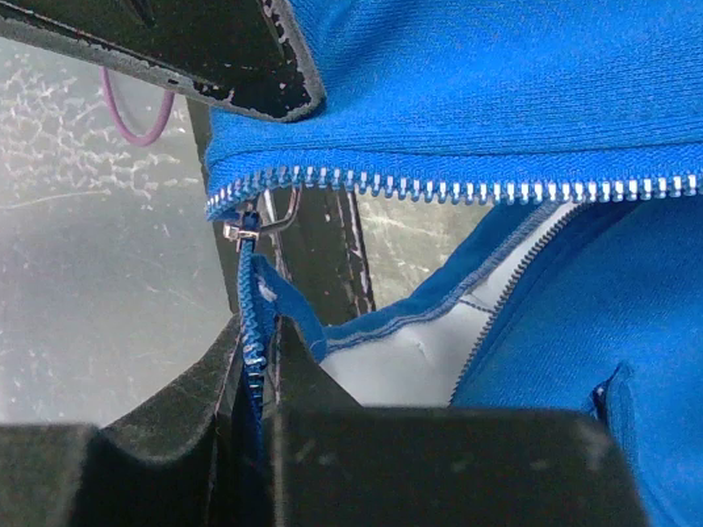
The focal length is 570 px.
[request] Is the point at (402,128) nearer than 20 cm to the camera or not?
[reply] yes
[request] Which sits in front relative to the camera, the point at (595,351) or the point at (166,8)?
[reply] The point at (166,8) sits closer.
[request] Determine whether the point at (22,270) or the point at (490,38) is closer to the camera.
[reply] The point at (490,38), by the look of it.
[request] Is the point at (492,50) at less than 4.8 cm from the camera?
[reply] no
